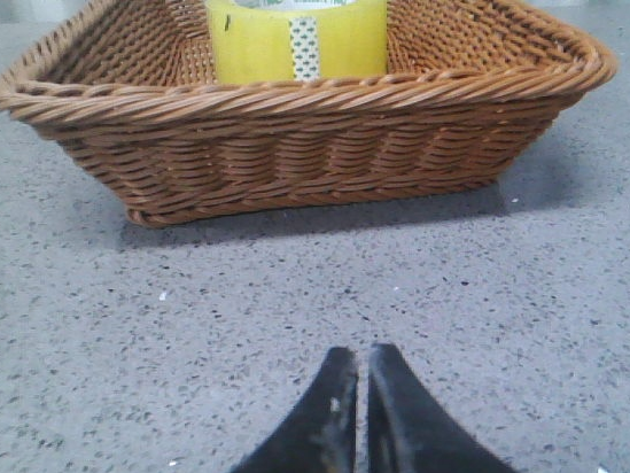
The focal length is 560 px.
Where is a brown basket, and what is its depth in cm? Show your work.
Pixel: (335, 138)
Edges: (7, 113), (559, 113)
Size in the image = 559 - 7 = 552 px
True size ≈ 19.8 cm
Depth = focal length * true size / size in the image = 560 * 19.8 / 552 = 20.1 cm
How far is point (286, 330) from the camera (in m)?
0.196
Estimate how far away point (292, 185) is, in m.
0.242
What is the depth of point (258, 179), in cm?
23.4
